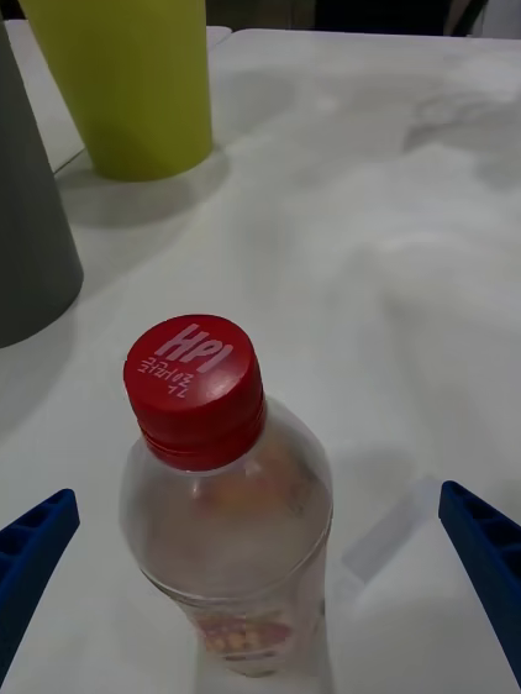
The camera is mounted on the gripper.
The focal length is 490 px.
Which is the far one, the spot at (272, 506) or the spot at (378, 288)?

It's the spot at (378, 288).

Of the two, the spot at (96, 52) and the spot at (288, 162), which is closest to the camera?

That would be the spot at (96, 52).

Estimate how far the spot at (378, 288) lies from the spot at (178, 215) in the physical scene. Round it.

Roughly 0.24 m in a straight line.

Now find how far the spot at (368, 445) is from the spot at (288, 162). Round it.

approx 0.39 m

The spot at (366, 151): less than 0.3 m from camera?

no

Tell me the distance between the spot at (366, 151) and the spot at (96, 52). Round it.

About 0.31 m apart.

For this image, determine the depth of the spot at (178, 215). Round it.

I'd estimate 0.53 m.

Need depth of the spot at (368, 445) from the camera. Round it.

It's roughly 0.33 m from the lens.

